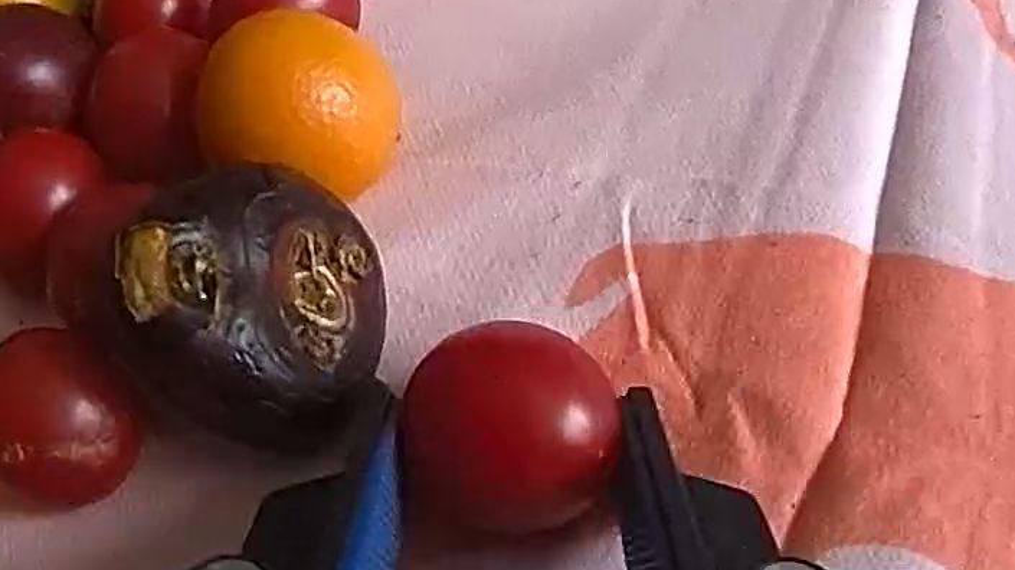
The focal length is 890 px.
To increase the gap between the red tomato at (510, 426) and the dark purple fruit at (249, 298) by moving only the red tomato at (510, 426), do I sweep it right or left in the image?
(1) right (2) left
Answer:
(1)
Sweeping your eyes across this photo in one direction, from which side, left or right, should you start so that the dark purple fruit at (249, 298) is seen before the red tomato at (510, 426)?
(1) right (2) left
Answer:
(2)
